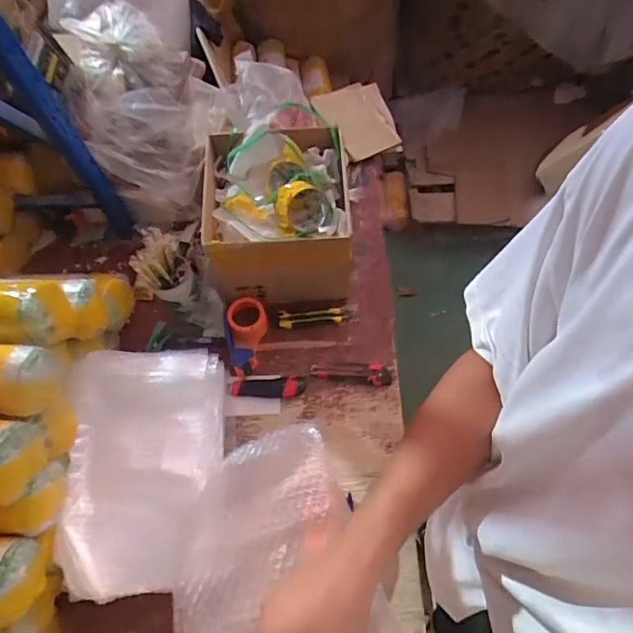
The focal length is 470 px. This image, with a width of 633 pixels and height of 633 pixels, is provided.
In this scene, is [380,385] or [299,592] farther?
[380,385]

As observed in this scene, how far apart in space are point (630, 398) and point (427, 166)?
1800mm

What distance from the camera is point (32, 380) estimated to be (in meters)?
0.62

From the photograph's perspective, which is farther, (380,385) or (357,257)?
(357,257)

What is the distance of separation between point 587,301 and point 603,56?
1945mm

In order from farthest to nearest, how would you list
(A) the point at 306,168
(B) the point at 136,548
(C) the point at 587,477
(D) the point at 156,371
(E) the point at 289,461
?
(A) the point at 306,168
(D) the point at 156,371
(B) the point at 136,548
(E) the point at 289,461
(C) the point at 587,477

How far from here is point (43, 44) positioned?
868mm

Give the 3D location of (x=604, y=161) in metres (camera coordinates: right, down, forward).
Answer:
(0.172, -0.093, 0.281)

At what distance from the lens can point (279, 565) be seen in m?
0.49

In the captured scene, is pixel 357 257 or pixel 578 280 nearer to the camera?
pixel 578 280

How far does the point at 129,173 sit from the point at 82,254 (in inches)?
9.42

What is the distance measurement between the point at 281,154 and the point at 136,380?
18.45 inches

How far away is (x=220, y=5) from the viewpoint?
1.53 meters

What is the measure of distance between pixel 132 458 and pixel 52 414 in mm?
143

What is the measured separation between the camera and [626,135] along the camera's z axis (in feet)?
0.87

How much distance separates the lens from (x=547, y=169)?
1743 mm

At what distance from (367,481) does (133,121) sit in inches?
31.99

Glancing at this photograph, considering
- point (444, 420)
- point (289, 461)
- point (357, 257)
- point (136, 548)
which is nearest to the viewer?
point (444, 420)

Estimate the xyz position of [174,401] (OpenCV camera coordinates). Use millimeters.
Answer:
(-234, 139, 775)

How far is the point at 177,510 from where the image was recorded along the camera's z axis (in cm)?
71.5

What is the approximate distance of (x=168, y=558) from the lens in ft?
2.25

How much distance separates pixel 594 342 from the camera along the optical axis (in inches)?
11.30

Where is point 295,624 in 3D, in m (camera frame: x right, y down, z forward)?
(-0.017, 0.245, 0.375)
